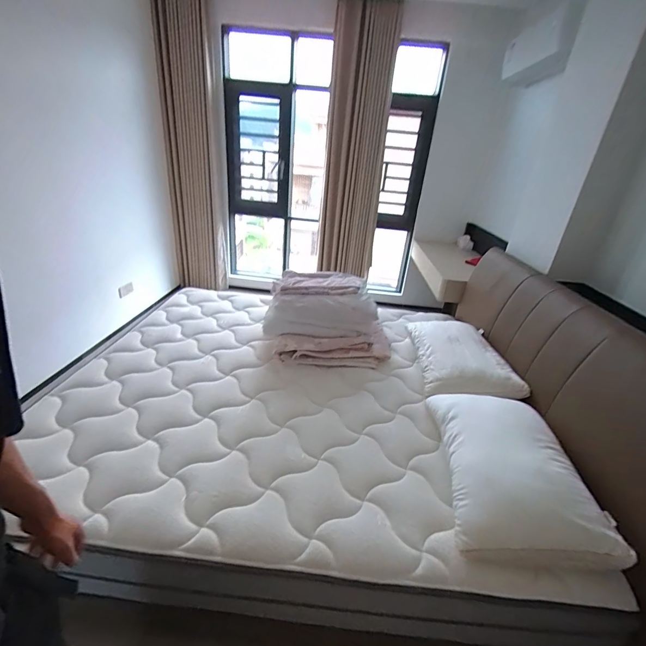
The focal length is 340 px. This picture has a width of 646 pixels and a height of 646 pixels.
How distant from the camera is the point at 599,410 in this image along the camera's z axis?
3.758ft

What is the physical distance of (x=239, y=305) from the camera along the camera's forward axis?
2267mm

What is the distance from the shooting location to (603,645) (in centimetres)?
88.0

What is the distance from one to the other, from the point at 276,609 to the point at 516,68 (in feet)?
8.93

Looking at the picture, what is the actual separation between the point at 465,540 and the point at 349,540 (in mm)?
306

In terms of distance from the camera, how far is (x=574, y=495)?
908 mm

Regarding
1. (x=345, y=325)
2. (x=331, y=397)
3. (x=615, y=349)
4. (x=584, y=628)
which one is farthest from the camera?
(x=345, y=325)

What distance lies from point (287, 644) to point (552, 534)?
89.1 centimetres

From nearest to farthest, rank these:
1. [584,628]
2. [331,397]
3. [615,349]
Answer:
1. [584,628]
2. [615,349]
3. [331,397]

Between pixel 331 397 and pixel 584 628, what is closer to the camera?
pixel 584 628

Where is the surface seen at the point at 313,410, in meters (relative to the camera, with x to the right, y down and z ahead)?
(-0.039, 0.360, 1.388)

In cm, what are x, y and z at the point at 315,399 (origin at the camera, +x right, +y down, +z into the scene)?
(-3.2, 33.0, 145.5)

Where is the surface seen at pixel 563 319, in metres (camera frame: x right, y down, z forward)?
(0.949, -0.014, 1.330)

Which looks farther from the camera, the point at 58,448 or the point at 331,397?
the point at 331,397

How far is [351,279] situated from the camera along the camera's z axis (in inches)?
76.60

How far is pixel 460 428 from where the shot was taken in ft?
3.82

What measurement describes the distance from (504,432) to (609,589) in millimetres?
419

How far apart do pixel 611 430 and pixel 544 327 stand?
0.46 m

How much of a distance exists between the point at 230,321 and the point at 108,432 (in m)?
0.96

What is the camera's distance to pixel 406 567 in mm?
880

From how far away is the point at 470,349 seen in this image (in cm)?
159.5

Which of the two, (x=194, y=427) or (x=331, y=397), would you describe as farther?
(x=331, y=397)

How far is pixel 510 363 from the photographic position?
1556 millimetres
